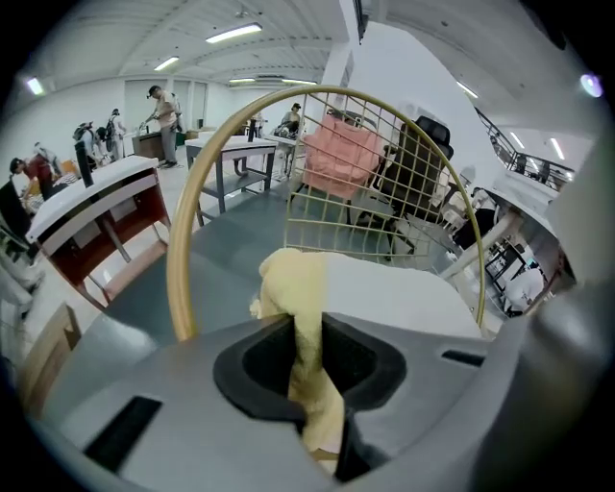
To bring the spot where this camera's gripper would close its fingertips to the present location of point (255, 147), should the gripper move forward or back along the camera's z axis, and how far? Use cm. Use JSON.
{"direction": "forward", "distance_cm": 85.5}

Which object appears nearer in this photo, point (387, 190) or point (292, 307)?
point (292, 307)

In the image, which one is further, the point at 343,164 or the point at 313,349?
the point at 343,164

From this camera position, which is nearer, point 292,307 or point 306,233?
point 292,307

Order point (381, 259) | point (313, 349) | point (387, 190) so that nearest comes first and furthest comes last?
1. point (313, 349)
2. point (387, 190)
3. point (381, 259)

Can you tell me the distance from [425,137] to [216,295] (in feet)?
2.868

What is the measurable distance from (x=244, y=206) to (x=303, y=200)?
1.982ft

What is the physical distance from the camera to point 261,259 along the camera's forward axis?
30.23 inches

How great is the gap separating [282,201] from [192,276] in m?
0.990

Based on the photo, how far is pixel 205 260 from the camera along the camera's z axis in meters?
0.656

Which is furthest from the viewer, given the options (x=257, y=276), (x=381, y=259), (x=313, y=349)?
(x=381, y=259)

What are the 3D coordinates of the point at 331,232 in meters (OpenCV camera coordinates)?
(0.204, -0.086, 1.169)

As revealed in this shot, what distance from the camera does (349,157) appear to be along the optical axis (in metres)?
1.306

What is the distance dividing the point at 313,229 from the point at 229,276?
723 mm

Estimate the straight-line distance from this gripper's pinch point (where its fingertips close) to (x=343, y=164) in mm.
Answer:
1493

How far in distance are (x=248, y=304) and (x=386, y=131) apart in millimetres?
3545

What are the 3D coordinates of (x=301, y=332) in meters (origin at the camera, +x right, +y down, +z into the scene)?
(-0.003, 0.063, 0.091)

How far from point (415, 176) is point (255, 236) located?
4.650 feet

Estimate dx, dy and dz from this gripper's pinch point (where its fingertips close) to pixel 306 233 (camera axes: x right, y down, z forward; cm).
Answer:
(-0.9, -12.5, 97.8)

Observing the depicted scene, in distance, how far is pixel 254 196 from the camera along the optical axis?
1.277m

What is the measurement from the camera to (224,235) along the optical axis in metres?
0.818

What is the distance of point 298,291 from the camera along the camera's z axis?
98 millimetres

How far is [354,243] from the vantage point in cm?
113.3

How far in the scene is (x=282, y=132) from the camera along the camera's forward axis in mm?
1552

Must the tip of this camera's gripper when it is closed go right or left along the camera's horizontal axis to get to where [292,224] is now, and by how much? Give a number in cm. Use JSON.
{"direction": "left", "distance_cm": 11.3}

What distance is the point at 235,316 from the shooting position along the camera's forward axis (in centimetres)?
51.3

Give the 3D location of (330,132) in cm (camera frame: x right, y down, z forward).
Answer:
(24.3, -112.2, 124.8)
